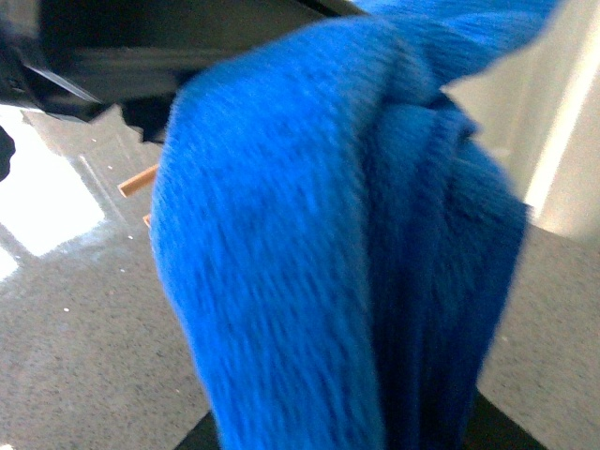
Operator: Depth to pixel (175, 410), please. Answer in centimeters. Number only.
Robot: 37.6
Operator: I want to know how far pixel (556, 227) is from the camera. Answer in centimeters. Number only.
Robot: 47.8
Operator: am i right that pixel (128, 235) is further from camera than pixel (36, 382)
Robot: Yes
